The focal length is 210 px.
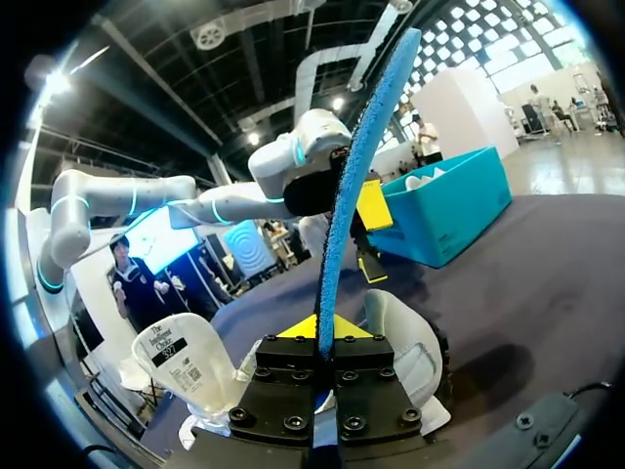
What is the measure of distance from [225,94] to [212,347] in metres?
5.831

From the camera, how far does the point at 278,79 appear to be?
4.200 m

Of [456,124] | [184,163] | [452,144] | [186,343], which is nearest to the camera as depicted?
[186,343]

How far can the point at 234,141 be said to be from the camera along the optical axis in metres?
5.698

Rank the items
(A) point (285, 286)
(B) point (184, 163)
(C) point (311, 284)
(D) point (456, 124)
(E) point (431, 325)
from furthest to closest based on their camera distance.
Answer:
(B) point (184, 163)
(D) point (456, 124)
(A) point (285, 286)
(C) point (311, 284)
(E) point (431, 325)

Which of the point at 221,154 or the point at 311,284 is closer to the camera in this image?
the point at 311,284

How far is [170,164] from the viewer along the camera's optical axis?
474.3 centimetres

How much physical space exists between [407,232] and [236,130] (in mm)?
6887

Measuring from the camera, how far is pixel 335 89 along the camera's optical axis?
5.542 metres

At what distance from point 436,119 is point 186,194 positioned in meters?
6.116

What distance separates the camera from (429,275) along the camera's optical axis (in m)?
0.304

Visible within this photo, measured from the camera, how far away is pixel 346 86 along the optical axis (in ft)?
18.012

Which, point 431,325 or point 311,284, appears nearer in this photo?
point 431,325

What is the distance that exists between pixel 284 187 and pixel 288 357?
0.705 feet

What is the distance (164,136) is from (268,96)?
308.7 centimetres

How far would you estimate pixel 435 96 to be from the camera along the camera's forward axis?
397.1cm

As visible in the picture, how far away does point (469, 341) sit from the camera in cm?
15.1

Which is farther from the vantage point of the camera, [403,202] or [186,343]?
[403,202]

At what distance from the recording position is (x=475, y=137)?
3.671 m

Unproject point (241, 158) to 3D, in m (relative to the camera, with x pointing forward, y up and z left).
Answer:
(6.646, 2.968, 3.082)

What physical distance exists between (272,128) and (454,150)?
5672mm

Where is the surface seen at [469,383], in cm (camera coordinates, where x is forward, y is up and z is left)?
(11.0, -12.2, -12.2)

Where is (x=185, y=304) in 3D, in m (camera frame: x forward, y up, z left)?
(2.506, -0.984, 2.165)
